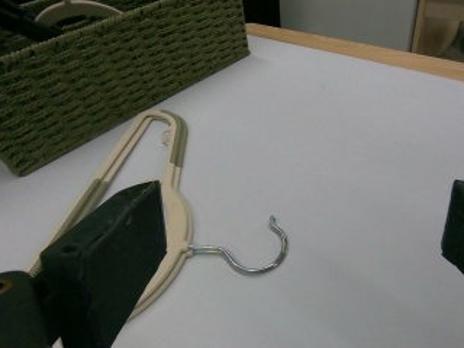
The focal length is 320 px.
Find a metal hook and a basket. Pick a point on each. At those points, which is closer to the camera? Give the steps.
Metal hook: at (199, 250), depth: about 25.7 cm
Basket: at (54, 92), depth: about 34.9 cm
Compare the depths: 25.7 < 34.9
Closer: metal hook
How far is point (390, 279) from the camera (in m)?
0.221
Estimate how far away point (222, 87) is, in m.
0.461
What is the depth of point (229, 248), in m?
0.257
